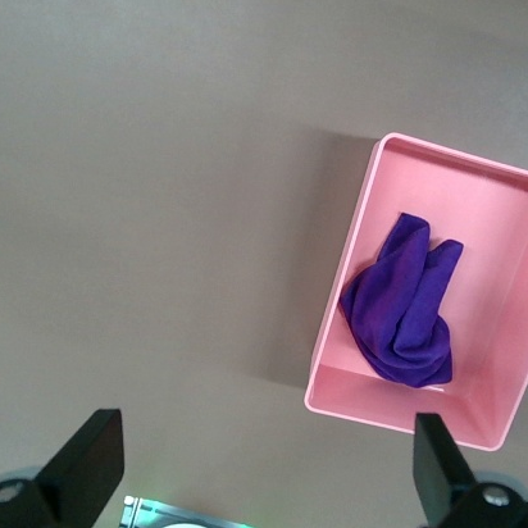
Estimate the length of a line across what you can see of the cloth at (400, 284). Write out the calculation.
Real size ≈ 21.3 cm
Endpoints: (392, 380), (406, 214)
Apparent size = sqrt((406 - 392)^2 + (380 - 214)^2) = 167 px
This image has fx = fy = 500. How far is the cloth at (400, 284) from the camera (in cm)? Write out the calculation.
Depth = focal length * real size / apparent size = 500 * 21.3 / 167 = 63.8 cm
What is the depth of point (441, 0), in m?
0.56
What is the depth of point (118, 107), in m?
0.58
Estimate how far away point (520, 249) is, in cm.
62.2
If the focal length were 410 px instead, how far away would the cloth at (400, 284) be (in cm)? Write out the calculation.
Depth = focal length * real size / apparent size = 410 * 21.3 / 167 = 52.3 cm
